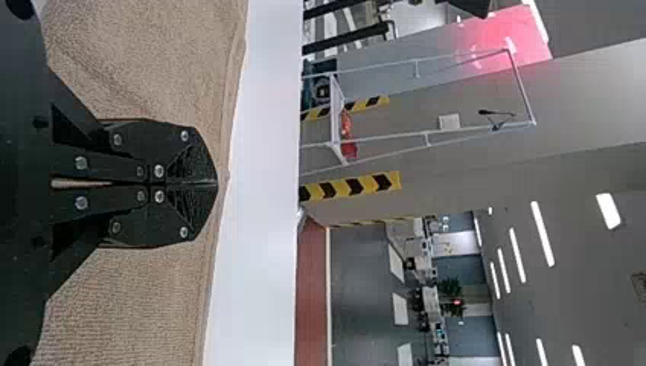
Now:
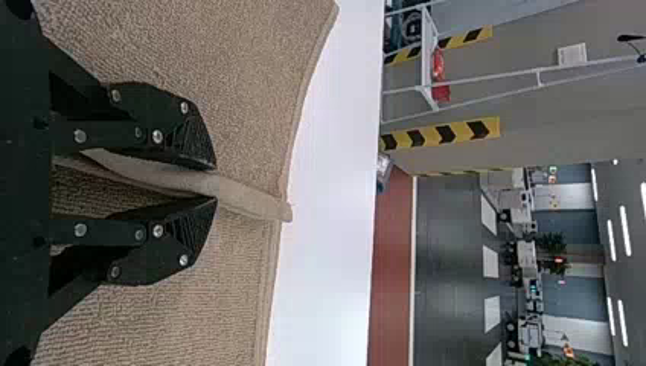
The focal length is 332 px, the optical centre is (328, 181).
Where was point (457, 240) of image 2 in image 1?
[370, 289]
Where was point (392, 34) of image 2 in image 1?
[304, 95]
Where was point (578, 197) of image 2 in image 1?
[466, 244]
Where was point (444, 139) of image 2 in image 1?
[353, 191]
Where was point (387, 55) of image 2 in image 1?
[302, 113]
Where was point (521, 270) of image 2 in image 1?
[427, 315]
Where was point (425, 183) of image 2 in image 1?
[338, 234]
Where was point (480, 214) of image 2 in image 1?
[389, 263]
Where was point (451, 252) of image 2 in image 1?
[365, 301]
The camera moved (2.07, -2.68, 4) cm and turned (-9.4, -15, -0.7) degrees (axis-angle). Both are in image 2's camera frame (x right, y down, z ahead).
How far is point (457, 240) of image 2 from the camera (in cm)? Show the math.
In image 1: (370, 289)
Lens distortion: small
Corrected for the turn = (370, 289) rotated by (9.4, 15, 0.7) degrees = (459, 237)
Parallax in y = 237 - 240 = -3 px, too small to triangulate
Estimated depth: about 436.3 cm
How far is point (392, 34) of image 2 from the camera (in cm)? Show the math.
In image 1: (304, 95)
Lens distortion: small
Corrected for the turn = (304, 95) rotated by (9.4, 15, 0.7) degrees = (395, 32)
Parallax in x = 395 - 392 = 3 px, too small to triangulate
Estimated depth: about 243.6 cm
